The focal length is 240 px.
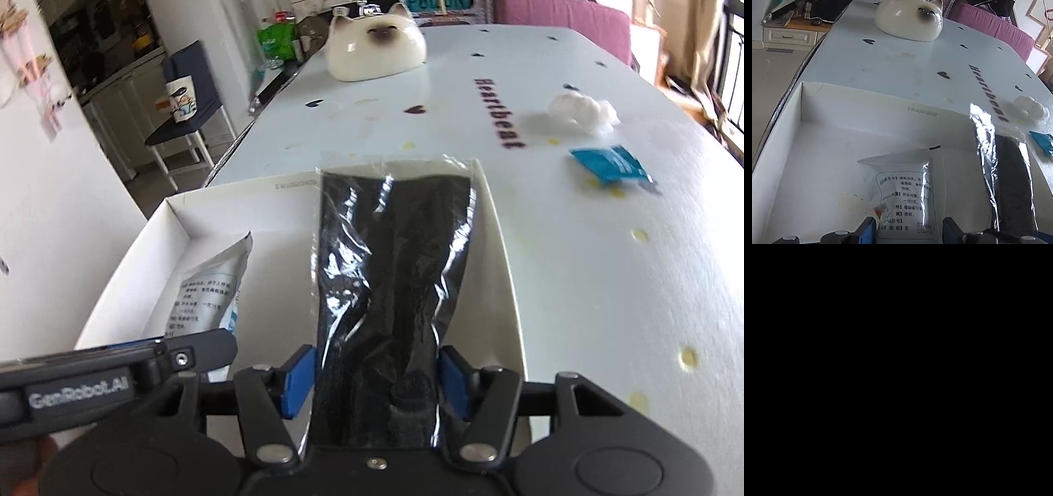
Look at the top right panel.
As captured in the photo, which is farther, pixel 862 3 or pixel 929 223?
pixel 862 3

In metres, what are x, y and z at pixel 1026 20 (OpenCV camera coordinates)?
(1.051, -0.942, 1.764)

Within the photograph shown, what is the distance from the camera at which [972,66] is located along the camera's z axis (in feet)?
1.84

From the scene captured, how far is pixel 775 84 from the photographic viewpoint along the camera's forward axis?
4.772ft

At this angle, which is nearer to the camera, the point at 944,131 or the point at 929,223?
the point at 929,223

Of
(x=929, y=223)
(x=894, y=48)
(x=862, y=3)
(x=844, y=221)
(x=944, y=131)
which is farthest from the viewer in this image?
(x=862, y=3)

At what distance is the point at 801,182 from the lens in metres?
0.19

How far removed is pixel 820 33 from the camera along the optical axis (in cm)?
178.0

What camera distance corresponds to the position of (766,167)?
151 mm

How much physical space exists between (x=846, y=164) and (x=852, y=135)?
4.2 centimetres

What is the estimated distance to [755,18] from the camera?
1.59 meters

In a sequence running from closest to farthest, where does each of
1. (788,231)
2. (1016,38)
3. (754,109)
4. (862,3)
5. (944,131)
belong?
(788,231) < (944,131) < (862,3) < (754,109) < (1016,38)

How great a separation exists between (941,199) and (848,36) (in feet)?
1.40

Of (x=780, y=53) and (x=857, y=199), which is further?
(x=780, y=53)

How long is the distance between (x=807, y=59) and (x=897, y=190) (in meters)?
0.31

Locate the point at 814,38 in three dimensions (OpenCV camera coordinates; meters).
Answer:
(-0.710, -0.708, 1.792)

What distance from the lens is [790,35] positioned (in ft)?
5.71

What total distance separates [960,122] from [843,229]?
0.557 feet

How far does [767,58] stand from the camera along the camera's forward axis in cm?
167.3

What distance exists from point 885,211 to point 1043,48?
2.40 metres

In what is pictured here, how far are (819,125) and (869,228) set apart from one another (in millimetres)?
165

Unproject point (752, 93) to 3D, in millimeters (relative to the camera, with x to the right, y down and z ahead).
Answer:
(-965, -231, 1330)

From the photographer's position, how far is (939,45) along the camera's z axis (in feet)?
2.00
